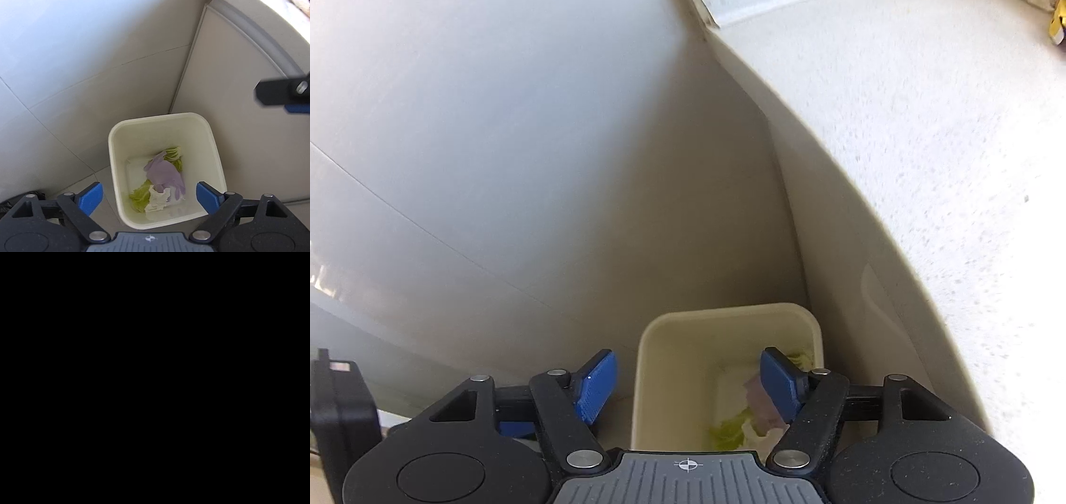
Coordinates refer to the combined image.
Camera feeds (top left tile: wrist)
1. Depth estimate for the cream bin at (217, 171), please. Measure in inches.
Approx. 14.2 inches
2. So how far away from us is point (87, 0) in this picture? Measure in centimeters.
Approx. 16.2 centimeters
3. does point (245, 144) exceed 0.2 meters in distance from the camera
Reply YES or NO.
YES
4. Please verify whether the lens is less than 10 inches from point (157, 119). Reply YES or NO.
NO
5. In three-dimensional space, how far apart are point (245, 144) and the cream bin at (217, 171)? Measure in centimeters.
Approx. 9.1 centimeters
